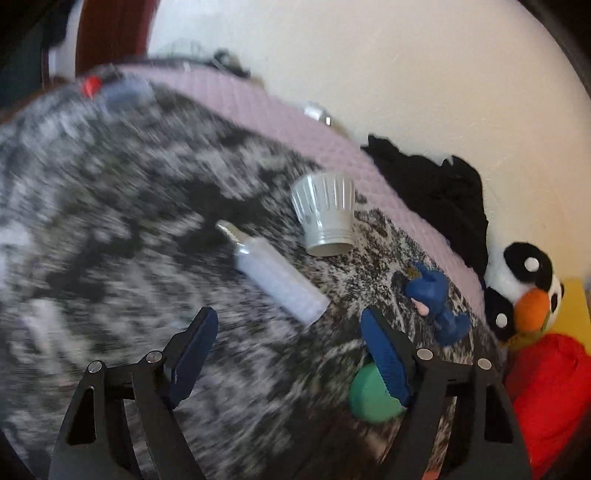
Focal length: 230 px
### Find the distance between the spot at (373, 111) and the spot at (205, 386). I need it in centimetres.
About 51.2 centimetres apart.

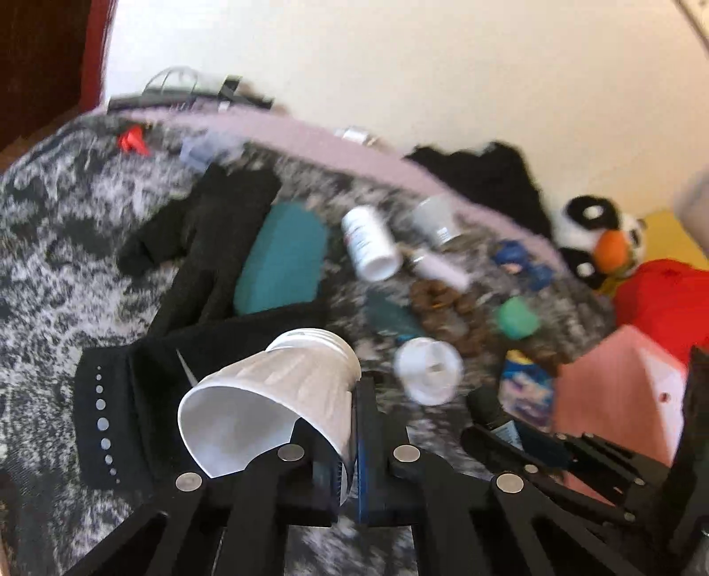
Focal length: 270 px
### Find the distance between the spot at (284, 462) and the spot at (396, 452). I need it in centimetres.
About 3.1 centimetres apart.

